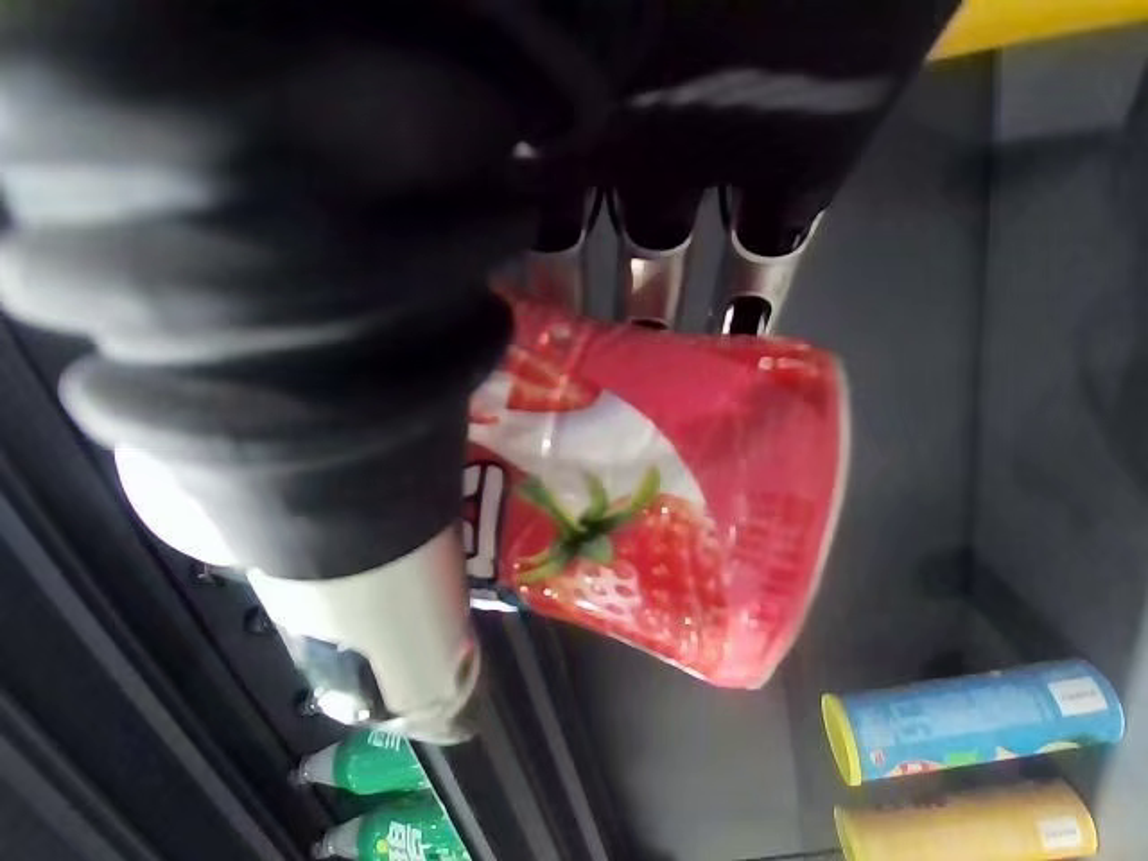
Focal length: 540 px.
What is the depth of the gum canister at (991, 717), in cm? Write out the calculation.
True size ≈ 21.0 cm
Opposite edges: (830, 741), (1117, 699)
Size in pixels = √((1117 − 830)² + (741 − 699)²) = 290 px
Depth = focal length × true size ÷ size in pixels = 540 × 21.0 ÷ 290 = 39.1 cm
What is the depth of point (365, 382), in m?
0.05
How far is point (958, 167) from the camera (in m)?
0.43
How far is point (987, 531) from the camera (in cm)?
51.7
